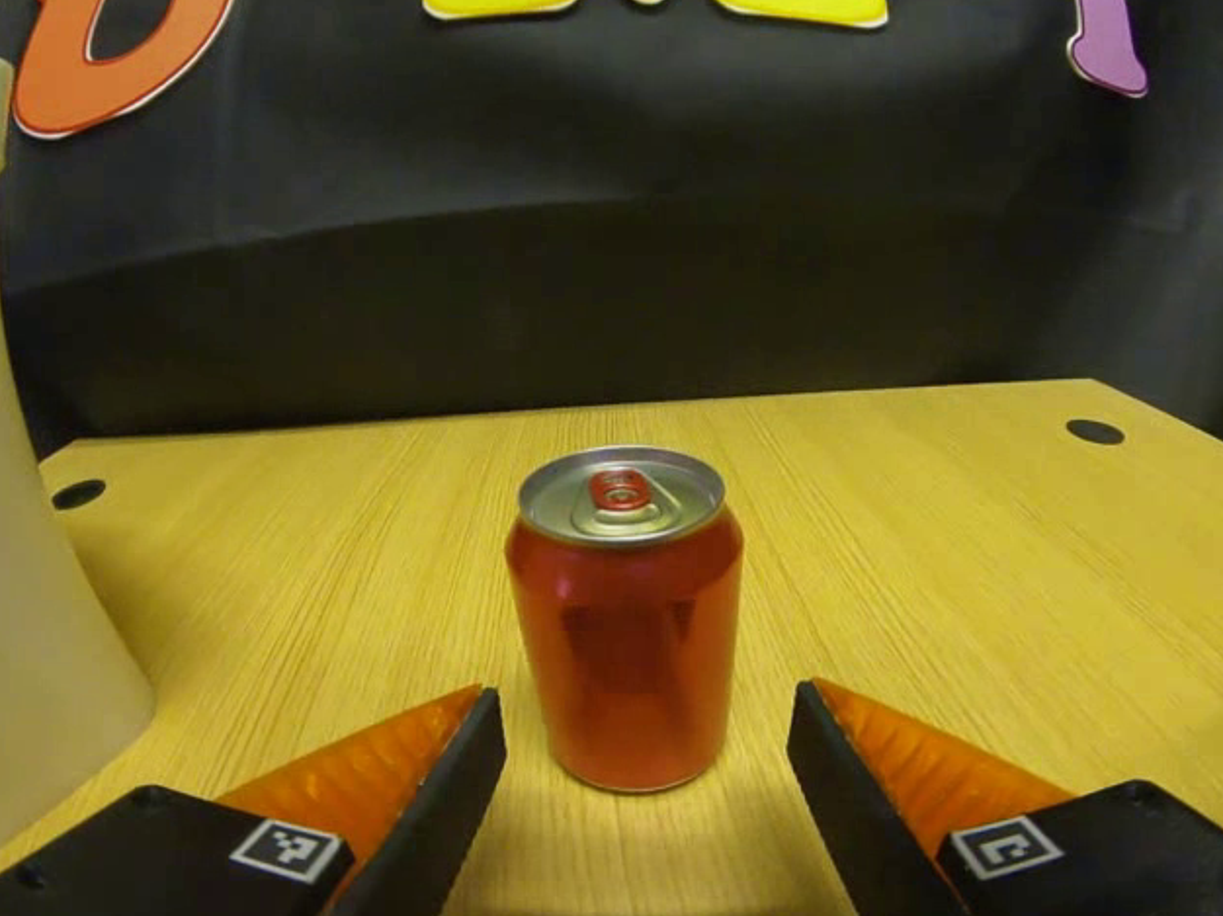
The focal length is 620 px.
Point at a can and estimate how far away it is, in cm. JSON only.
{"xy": [628, 538], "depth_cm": 13.5}
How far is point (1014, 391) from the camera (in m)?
0.52
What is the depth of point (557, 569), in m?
0.14
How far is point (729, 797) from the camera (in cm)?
16.8
